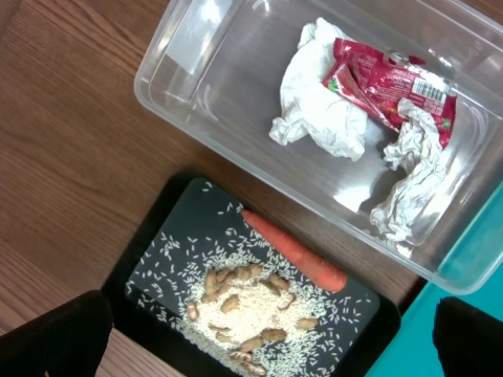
Aligning the TCP with the carrot at <322, 272> requires a shift to the right.
The gap from the gripper tips to the black tray at <199, 205> is around 28.9 cm.
The left-right offset of the red wrapper at <375, 80> with respect to the end effector is 9.3 cm to the right.
